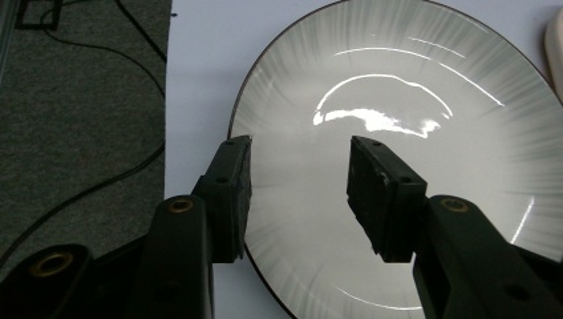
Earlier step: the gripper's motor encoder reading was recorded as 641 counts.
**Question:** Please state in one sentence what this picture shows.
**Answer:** The picture shows a black two-fingered gripper positioned over a round, pale grey plate with a dark rim on a white surface.

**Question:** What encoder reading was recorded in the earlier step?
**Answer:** 641 counts

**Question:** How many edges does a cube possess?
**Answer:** Twelve edges

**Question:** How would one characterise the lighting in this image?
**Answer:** Bright overhead light with glossy reflections

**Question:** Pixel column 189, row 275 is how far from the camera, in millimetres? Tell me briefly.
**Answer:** Looks like 51 millimeters.

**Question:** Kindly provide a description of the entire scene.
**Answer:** A large, glossy, pale plate with a dark rim rests on a white surface, and the two black fingers of a gripper extend over it from the bottom of the view. To the left, dark cables run across a grey carpeted floor. Part of a pale object is visible at the right edge.

